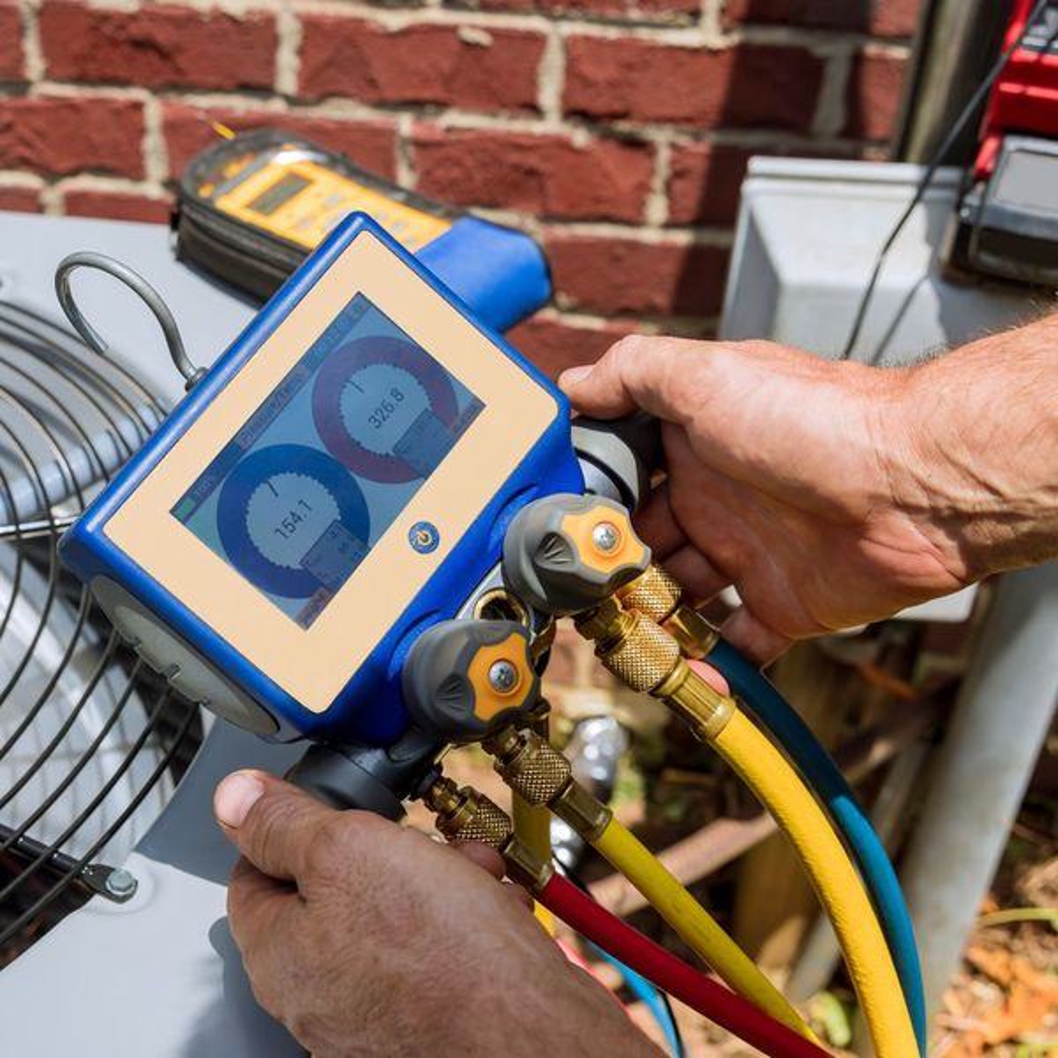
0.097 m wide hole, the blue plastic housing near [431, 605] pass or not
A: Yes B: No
B

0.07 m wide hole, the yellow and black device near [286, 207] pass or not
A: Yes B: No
B

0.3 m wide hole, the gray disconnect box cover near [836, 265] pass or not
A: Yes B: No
A

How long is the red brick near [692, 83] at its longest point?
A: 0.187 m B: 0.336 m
A

